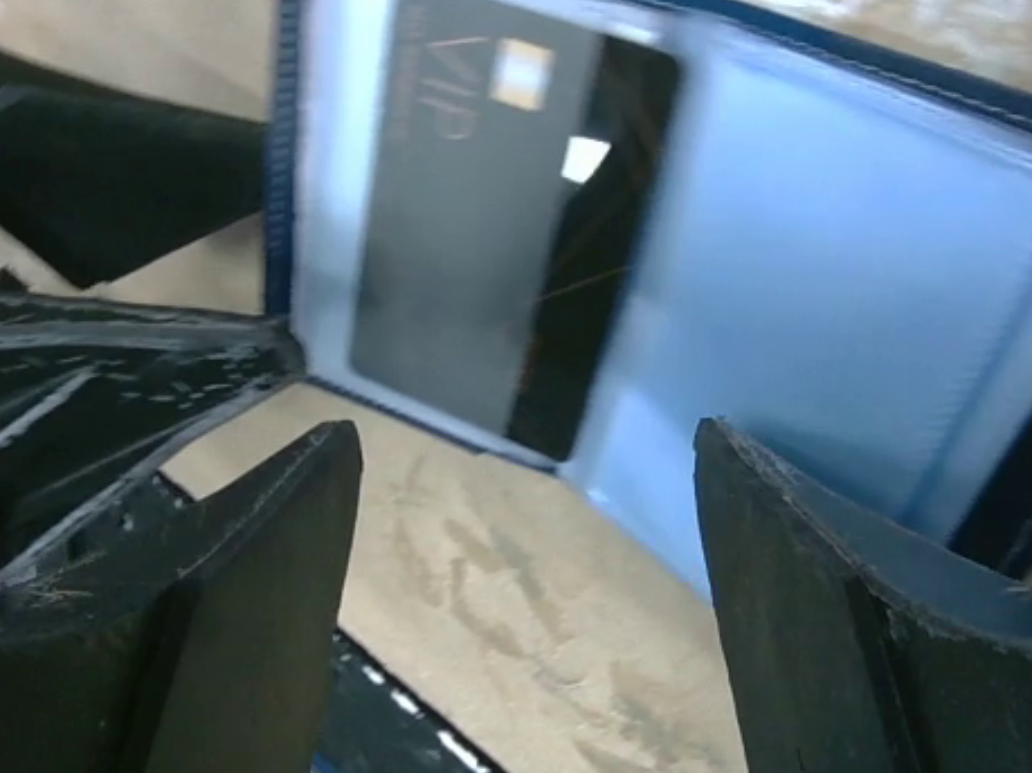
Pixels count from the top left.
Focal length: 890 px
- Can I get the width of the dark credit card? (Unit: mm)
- 52 mm
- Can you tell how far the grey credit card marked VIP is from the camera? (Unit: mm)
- 154 mm
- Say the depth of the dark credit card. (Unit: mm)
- 154 mm
